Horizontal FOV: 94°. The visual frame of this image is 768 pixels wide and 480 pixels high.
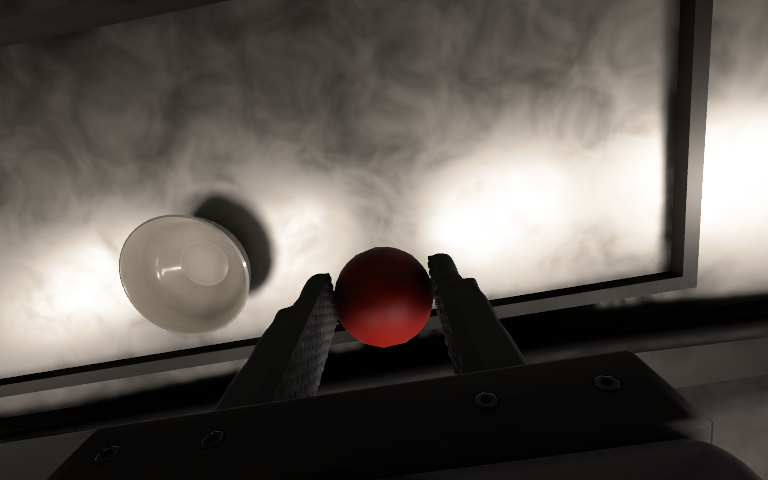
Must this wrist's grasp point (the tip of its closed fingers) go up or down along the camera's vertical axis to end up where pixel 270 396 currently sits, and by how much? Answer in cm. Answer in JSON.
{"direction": "down", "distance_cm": 1.7}

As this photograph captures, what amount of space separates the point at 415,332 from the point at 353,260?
45mm

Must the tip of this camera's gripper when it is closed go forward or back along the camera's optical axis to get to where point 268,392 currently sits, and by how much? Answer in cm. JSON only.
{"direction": "back", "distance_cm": 8.8}

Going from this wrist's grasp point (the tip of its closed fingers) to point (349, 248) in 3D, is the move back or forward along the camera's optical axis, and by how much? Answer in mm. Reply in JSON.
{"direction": "forward", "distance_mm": 206}

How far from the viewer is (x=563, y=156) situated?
0.364 meters

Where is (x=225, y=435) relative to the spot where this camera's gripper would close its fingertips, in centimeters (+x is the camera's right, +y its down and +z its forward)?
(-2.9, 1.3, -11.7)

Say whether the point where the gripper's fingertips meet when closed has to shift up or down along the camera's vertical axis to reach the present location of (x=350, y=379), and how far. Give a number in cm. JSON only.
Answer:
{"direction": "down", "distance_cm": 13.0}

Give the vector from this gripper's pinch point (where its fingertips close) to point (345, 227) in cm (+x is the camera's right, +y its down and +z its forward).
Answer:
(-4.0, -3.7, 19.9)

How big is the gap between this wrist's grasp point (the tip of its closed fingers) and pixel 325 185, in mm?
212

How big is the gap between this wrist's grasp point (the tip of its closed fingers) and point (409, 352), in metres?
0.286

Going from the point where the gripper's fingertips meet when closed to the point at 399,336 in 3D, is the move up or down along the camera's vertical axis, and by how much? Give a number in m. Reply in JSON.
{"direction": "down", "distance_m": 0.021}

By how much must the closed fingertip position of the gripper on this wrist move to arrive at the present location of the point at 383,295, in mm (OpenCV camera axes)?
(1, 1, -26)

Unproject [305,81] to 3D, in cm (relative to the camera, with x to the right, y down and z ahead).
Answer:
(-7.5, -15.2, 34.5)

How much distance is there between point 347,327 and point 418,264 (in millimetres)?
45

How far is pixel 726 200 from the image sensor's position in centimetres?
39.5

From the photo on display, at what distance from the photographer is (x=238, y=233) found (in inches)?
15.17

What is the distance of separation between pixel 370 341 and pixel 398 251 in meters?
0.044

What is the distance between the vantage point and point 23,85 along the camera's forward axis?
1.136 ft

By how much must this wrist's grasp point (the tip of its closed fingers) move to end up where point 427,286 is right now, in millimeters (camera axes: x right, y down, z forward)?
(21, -1, -14)

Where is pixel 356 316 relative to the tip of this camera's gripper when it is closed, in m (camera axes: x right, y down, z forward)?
(-0.011, 0.011, -0.022)
